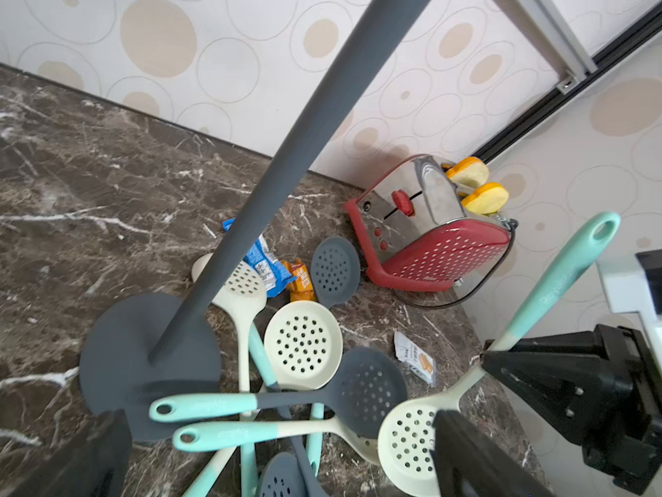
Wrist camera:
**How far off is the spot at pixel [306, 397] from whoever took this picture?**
The camera is 386 mm from the spot at pixel [306, 397].

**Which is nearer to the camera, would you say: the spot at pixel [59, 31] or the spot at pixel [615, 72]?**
That's the spot at pixel [59, 31].

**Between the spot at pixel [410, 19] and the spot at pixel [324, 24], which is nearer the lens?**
It looks like the spot at pixel [410, 19] is nearer.

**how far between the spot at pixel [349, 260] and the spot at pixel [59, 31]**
My estimate is 521 mm.

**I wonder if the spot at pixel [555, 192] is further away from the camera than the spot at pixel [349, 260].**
Yes.

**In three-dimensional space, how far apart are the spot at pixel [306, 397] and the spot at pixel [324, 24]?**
Estimated: 509 mm.

